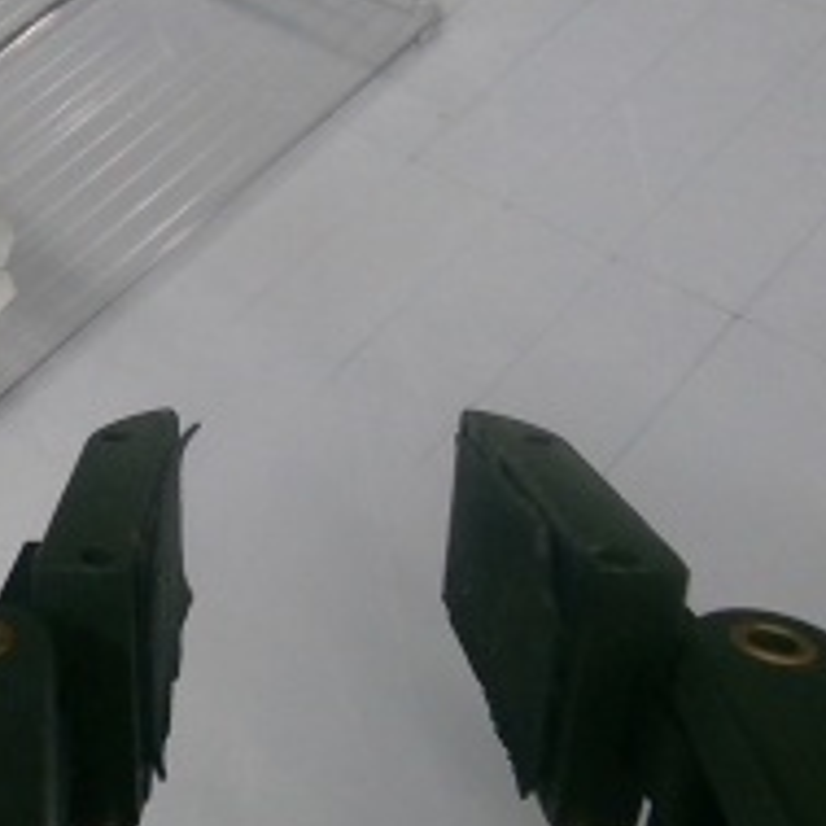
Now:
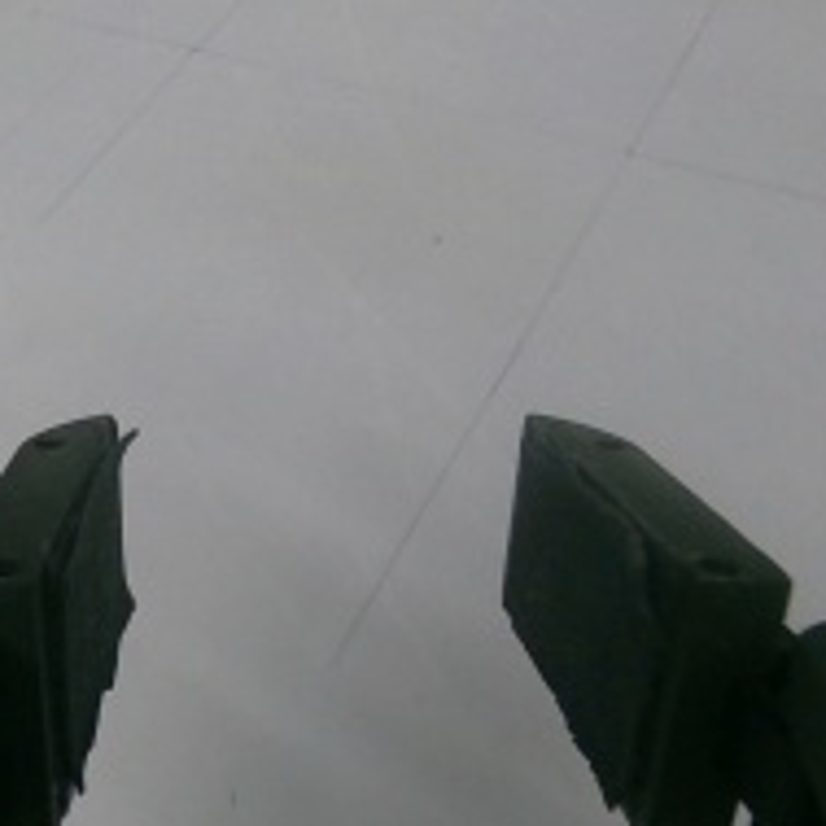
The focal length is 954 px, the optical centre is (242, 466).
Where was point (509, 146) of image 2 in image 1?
out of view
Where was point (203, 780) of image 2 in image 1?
out of view
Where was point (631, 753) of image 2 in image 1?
on the gripper
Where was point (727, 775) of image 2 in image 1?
on the gripper
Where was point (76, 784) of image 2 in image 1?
on the gripper
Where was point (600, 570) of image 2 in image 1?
on the gripper
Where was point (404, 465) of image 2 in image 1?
out of view
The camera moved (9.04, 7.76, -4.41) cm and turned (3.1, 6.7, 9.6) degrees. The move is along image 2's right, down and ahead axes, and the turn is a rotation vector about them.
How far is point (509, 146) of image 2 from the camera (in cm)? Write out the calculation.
Same point in image 1: out of view, so can't triangulate
Estimated depth ≈ 22.0 cm
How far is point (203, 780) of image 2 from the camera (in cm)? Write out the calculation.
Same point in image 1: out of view, so can't triangulate
Estimated depth ≈ 15.6 cm
